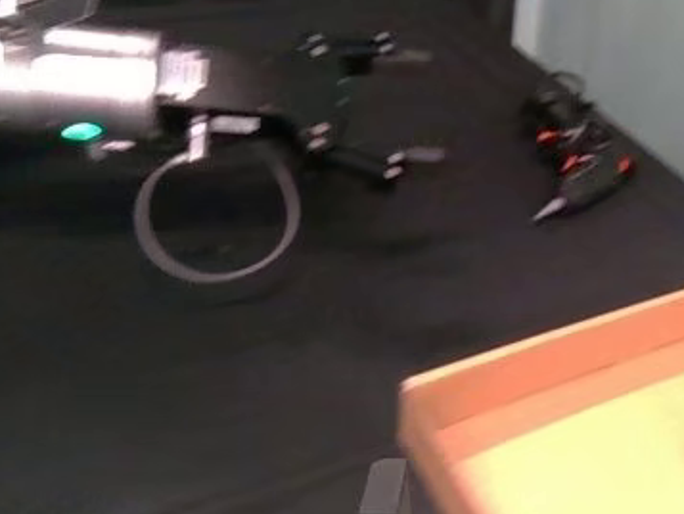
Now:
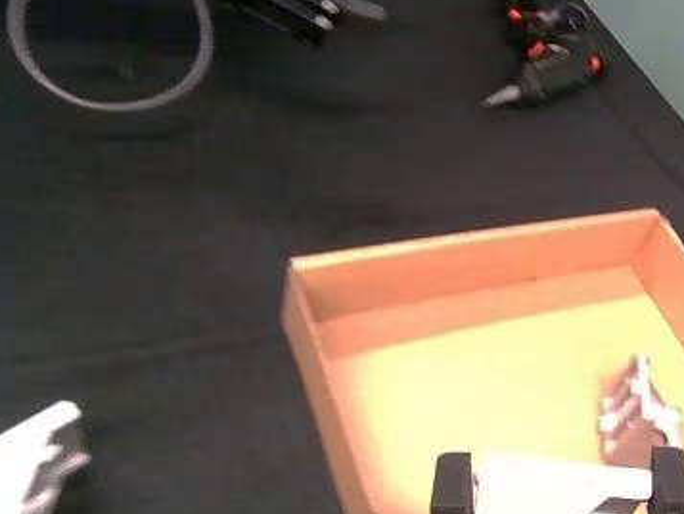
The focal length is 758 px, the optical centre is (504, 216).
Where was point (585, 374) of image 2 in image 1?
[677, 443]
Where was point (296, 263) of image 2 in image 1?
[405, 384]
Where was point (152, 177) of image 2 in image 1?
[265, 332]
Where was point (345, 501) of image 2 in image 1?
out of view
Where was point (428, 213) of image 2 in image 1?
[505, 323]
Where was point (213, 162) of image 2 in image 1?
[313, 310]
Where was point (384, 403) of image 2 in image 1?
[504, 497]
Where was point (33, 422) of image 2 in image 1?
out of view
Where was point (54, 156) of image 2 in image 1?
[181, 328]
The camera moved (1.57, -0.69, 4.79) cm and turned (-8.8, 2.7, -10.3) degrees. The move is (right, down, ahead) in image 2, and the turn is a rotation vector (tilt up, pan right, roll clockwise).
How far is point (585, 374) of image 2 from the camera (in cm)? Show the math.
Match in image 1: (677, 443)
Lens distortion: small
Corrected for the turn = (677, 443) rotated by (8.8, -2.7, 10.3) degrees = (603, 343)
Shift in y = 343 - 374 = -31 px
Pixels from centre = 343 - 216 = 127 px
Depth = (focal length · move down - pixels from centre · move ahead) / shift = (758 · (-0.69) - 127 · 4.79) / (-31) = (-523.02 - 608.33) / (-31) = -1131.35 / (-31) = 36.5 cm
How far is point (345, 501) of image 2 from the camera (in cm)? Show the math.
Match in image 1: out of view, so can't triangulate
Depth by eye ≈ 28.7 cm
